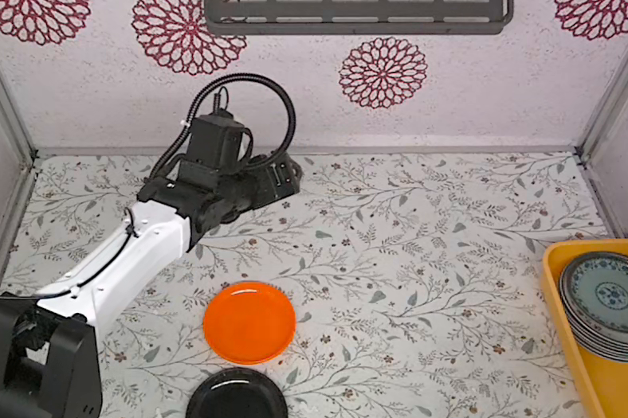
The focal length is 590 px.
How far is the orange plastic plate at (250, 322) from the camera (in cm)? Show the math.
Actual size: about 15.0 cm
Edges: (219, 291), (282, 354)
Apparent size = sqrt((282 - 219)^2 + (354 - 291)^2) = 89 px
Depth = focal length * actual size / apparent size = 590 * 15.0 / 89 = 99.4 cm
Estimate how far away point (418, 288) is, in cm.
103.6
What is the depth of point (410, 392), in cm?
91.3
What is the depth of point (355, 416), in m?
0.886
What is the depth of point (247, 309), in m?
0.998
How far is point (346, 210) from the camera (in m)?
1.151
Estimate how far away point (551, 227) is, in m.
1.119
